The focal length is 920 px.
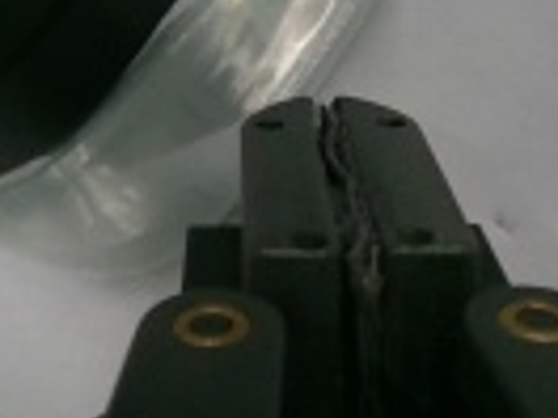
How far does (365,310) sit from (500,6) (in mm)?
72

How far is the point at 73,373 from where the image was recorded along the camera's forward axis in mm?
128

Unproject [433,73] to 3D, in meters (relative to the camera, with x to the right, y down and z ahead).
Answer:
(0.022, -0.020, 0.132)

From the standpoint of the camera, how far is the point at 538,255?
0.416ft

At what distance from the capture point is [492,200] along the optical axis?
12.8 centimetres

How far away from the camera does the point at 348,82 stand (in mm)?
127

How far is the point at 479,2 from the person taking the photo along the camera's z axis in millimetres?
133

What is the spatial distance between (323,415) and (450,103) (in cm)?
6.7

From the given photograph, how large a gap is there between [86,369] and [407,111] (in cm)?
5.7

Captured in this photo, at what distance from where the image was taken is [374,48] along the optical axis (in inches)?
5.14

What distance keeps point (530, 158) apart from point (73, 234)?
0.065 m

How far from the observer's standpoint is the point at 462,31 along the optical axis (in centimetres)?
13.2

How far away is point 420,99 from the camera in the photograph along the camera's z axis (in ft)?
0.430

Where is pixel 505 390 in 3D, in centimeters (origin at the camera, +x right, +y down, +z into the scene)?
(1.5, 1.2, 6.2)

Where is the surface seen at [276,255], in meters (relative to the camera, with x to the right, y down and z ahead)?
(0.000, 0.004, 0.075)

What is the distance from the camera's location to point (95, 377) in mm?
128

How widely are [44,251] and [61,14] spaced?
78 mm
